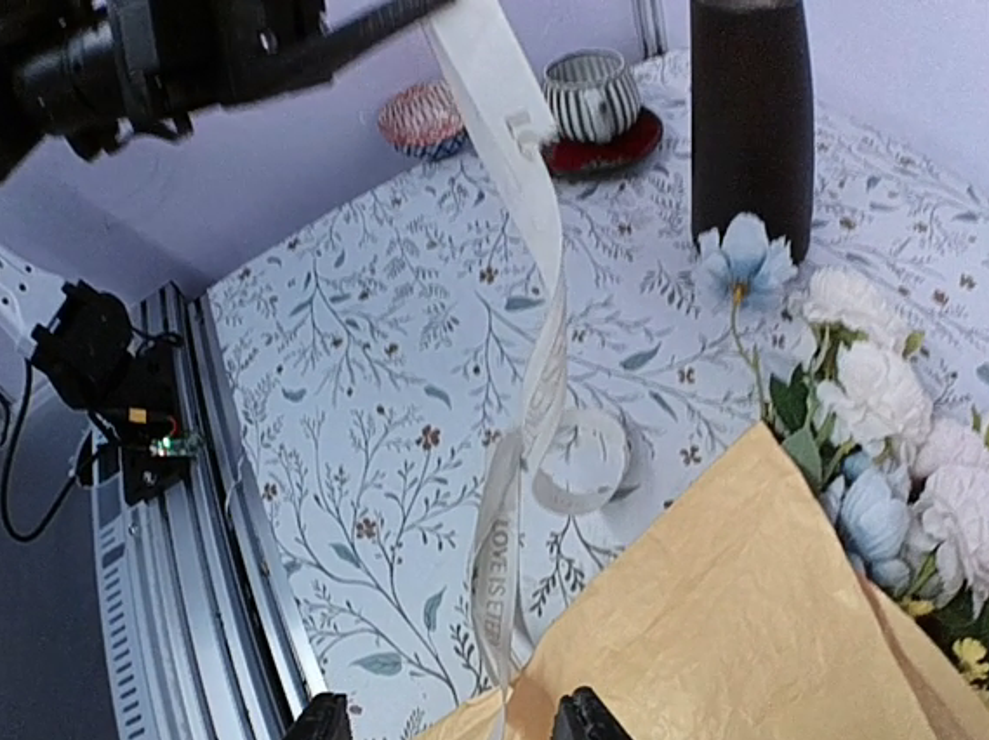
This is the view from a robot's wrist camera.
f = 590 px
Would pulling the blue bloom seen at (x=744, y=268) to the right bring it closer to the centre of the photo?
no

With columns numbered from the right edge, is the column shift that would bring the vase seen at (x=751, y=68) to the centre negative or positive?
positive

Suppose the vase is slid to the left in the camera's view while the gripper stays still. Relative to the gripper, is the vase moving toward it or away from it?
toward it

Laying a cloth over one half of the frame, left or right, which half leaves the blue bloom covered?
right

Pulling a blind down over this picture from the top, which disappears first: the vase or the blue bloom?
the vase

